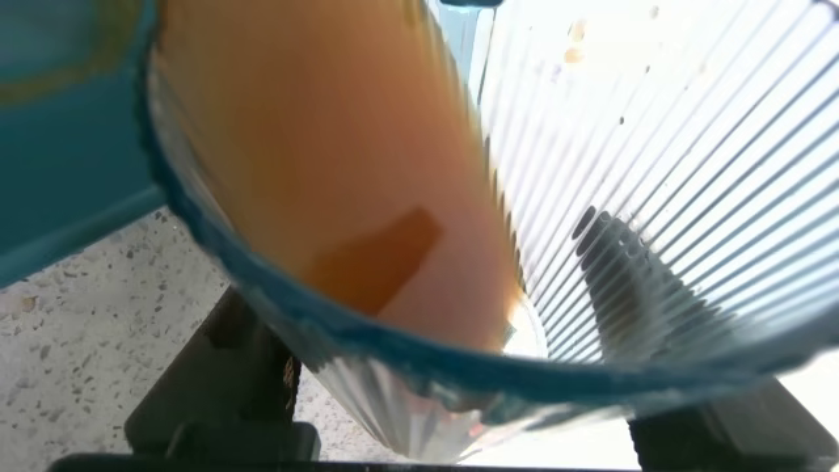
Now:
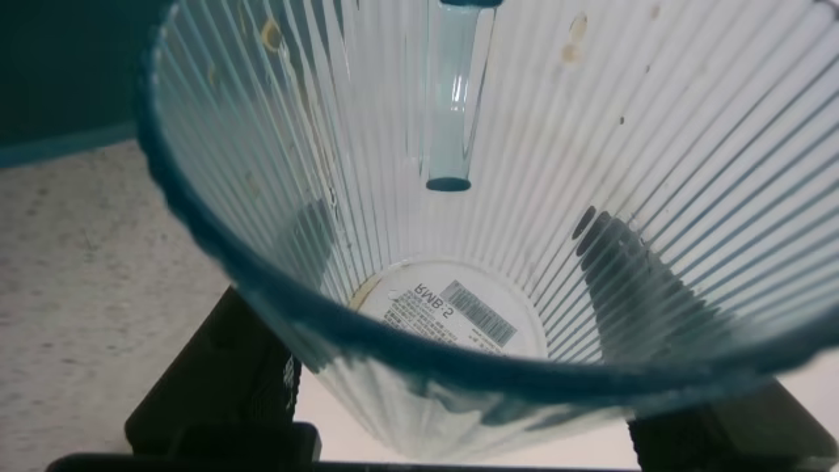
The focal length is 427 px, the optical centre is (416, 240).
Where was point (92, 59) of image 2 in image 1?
[123, 134]
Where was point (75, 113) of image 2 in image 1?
[90, 197]
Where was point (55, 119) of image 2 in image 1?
[65, 211]
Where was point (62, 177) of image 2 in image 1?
[175, 267]
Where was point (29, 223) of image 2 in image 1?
[158, 320]
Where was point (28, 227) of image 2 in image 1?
[158, 324]
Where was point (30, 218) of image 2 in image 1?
[158, 315]
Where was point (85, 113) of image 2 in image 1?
[102, 193]
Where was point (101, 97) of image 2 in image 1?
[125, 170]
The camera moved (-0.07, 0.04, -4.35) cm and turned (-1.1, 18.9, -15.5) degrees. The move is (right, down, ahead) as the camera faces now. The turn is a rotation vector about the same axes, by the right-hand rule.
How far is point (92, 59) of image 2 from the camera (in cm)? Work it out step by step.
Same point in image 1: (123, 134)
Lens distortion: small
Corrected for the turn = (123, 134) rotated by (1.1, -18.9, 15.5) degrees = (-96, -40)
Parallax in x = -96 - 92 = -188 px
Pixels from centre = -96 - 416 = -512 px
Depth = (focal length * move right - pixels from centre * move ahead) / parallax = (427 * (-0.07) - (-512) * (-4.35)) / (-188) = (-29.89 - 2227.2) / (-188) = -2257.09 / (-188) = 12.0 cm
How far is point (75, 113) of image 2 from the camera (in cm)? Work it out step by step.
Same point in image 1: (90, 197)
Lens distortion: small
Corrected for the turn = (90, 197) rotated by (1.1, -18.9, 15.5) degrees = (-183, 23)
Parallax in x = -183 - 75 = -258 px
Pixels from centre = -183 - 416 = -599 px
Depth = (focal length * move right - pixels from centre * move ahead) / parallax = (427 * (-0.07) - (-599) * (-4.35)) / (-258) = (-29.89 - 2605.65) / (-258) = -2635.54 / (-258) = 10.2 cm
